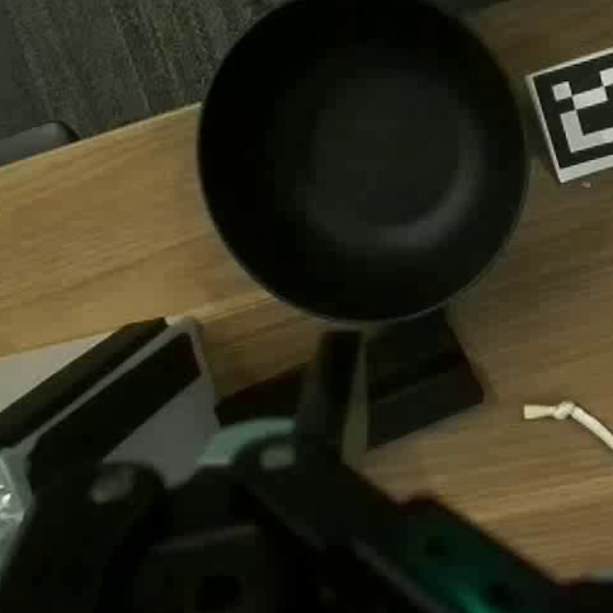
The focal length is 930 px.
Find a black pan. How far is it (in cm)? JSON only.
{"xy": [362, 131], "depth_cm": 53.1}
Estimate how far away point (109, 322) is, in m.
0.587
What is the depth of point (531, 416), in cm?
55.8
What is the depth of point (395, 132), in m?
0.528
